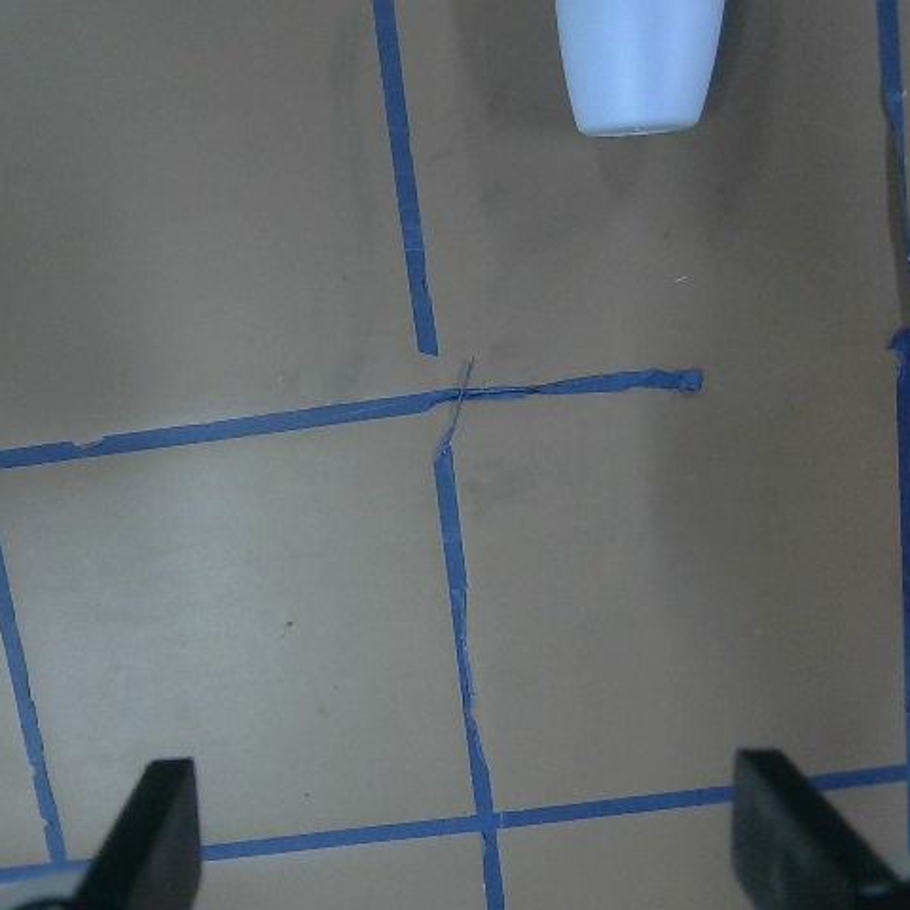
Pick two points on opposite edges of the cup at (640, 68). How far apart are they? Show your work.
Physical size ≈ 6.2 cm
Edge pixels: (564, 68), (713, 68)
Size in pixels = 713 - 564 = 149 px
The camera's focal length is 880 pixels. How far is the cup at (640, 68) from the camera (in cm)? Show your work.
Distance = focal length * physical size / size in pixels = 880 * 6.2 / 149 = 36.6 cm
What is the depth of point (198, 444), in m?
0.455
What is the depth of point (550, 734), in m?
0.480
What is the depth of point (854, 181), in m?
0.425
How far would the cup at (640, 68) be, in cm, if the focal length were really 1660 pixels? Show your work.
Distance = focal length * physical size / size in pixels = 1660 * 6.2 / 149 = 69.1 cm
